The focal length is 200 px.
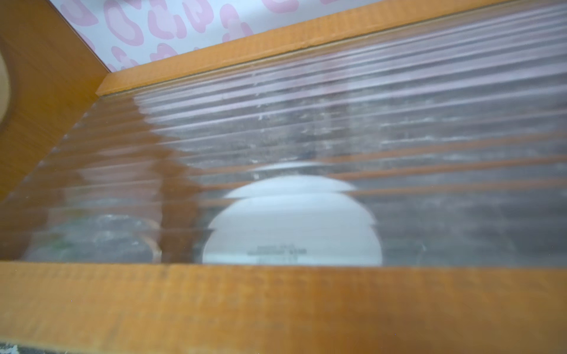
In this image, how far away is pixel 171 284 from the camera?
0.162 feet

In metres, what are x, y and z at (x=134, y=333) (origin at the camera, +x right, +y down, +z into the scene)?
(-0.032, 0.033, 0.045)

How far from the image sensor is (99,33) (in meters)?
0.388

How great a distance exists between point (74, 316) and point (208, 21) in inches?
15.95

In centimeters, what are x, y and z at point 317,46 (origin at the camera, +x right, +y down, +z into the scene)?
(2.3, -7.0, 11.4)

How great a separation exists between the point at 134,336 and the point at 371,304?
52 millimetres

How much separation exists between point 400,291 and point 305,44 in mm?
119

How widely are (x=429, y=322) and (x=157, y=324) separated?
2.19 inches

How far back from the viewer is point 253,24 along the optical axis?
326 mm

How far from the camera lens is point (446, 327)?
34mm

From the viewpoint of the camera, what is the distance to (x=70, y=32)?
0.418 ft

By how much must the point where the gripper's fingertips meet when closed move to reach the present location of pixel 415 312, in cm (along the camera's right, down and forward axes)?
(2.5, -2.7, -5.9)

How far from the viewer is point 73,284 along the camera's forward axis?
56mm

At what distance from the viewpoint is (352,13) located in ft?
0.371

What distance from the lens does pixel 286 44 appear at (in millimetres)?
116

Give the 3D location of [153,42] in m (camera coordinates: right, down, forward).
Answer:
(-0.238, -0.243, 0.381)

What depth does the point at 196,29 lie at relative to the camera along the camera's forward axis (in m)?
0.349
